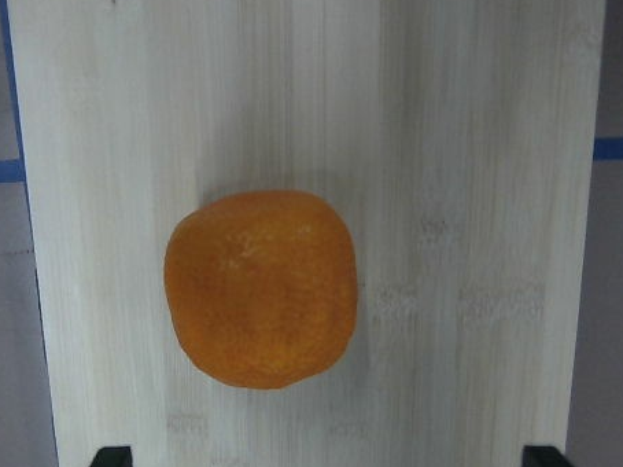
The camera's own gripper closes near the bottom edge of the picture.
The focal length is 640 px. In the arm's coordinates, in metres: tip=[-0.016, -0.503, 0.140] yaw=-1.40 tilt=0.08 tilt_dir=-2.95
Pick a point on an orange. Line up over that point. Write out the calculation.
Orange: at (262, 289)
Spot straight below the gripper: (309, 364)
Error right in the image ≈ -0.015 m
Error up in the image ≈ 0.029 m
Image right, in the arm's axes = (cos(yaw), sin(yaw)) = (cos(-1.40), sin(-1.40)) = (0.170, -0.985)
Image up, in the arm's axes = (-sin(yaw), cos(yaw)) = (0.985, 0.170)
Move = error right · image right + error up · image up = -0.015 · (0.170, -0.985) + 0.029 · (0.985, 0.170) = (0.026, 0.020) m
Target = tip + move = (-0.016, -0.503) + (0.026, 0.020) = (0.010, -0.483) m
Distance to move = √(0.026² + 0.020²) = 0.033 m
Lined up before moving (within 0.02 m)? 0.033 ≥ 0.02, so no
